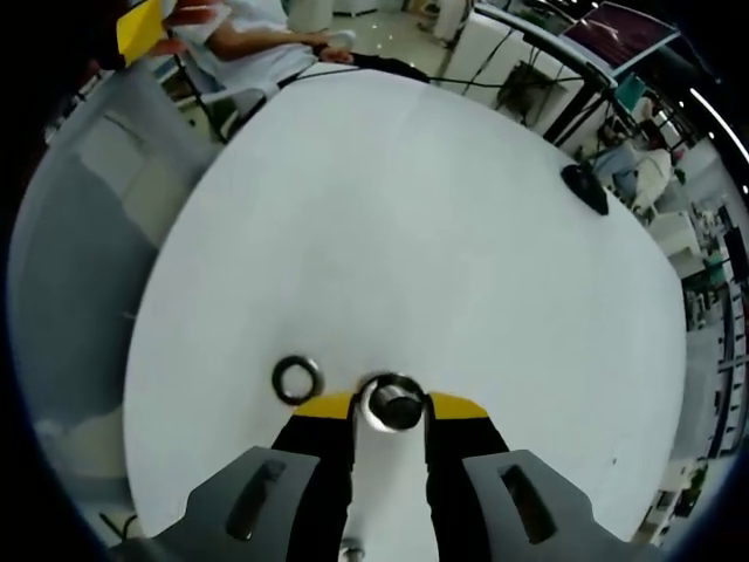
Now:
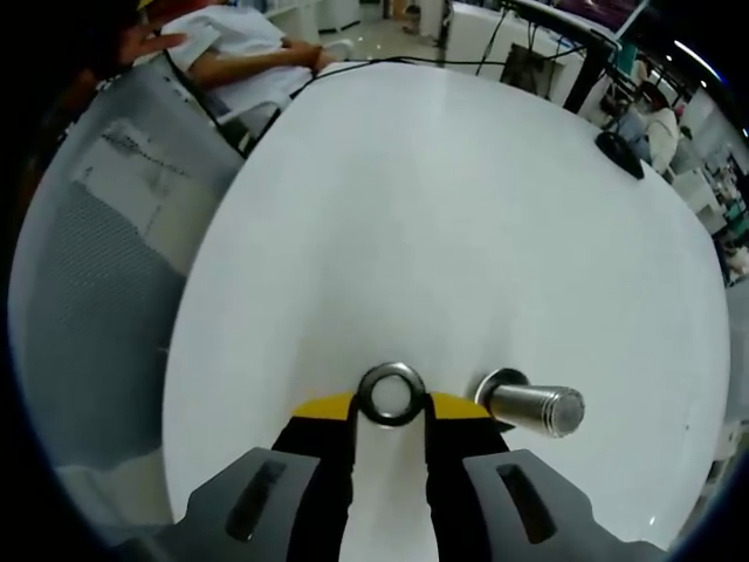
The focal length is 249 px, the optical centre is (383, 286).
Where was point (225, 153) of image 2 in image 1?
[199, 149]
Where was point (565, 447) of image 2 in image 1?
hidden
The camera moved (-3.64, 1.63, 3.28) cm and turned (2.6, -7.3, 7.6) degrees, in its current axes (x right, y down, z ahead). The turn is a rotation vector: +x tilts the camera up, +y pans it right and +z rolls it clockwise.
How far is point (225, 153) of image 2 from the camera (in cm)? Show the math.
In image 1: (199, 149)
Lens distortion: too large to triangulate
Depth by eye ≈ 18.0 cm
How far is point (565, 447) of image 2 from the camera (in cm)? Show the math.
In image 1: hidden, so can't triangulate
Depth by eye ≈ 10.5 cm
